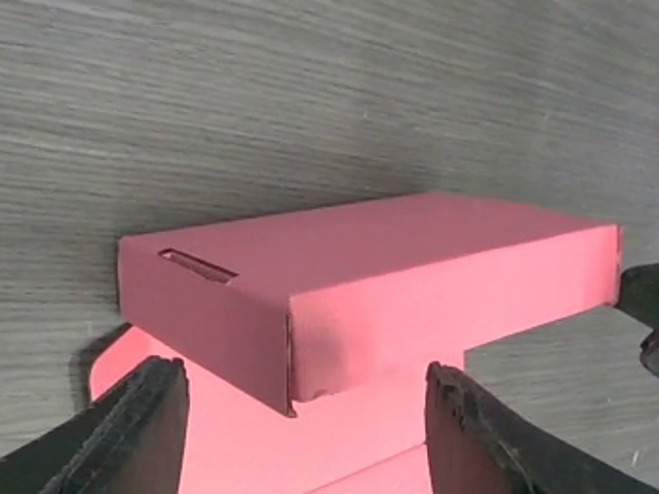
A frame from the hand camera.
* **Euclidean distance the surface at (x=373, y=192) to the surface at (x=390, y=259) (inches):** 4
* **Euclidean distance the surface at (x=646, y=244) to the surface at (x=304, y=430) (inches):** 9
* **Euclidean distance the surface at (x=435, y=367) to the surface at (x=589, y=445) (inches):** 11
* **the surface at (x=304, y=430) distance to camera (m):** 0.26
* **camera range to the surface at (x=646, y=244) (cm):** 40
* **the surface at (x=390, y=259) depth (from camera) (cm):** 18
